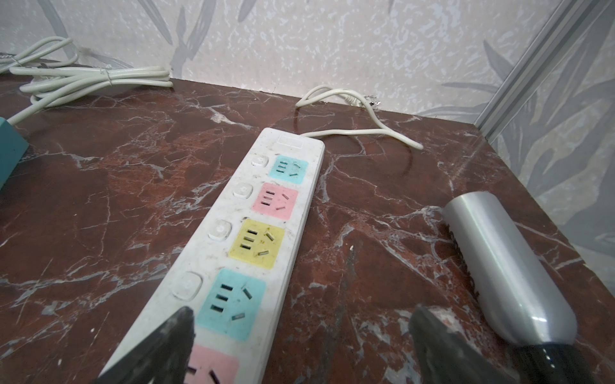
Input: A person faces the camera. To push the silver cylinder at pixel x=506, y=265 toward the long white power strip at pixel x=266, y=212, which way should they slide it, their right or left?
Output: Right
Input: Which half of the frame is the better place to drop a tool that must not touch the silver cylinder at pixel x=506, y=265, right or left?
Output: Left
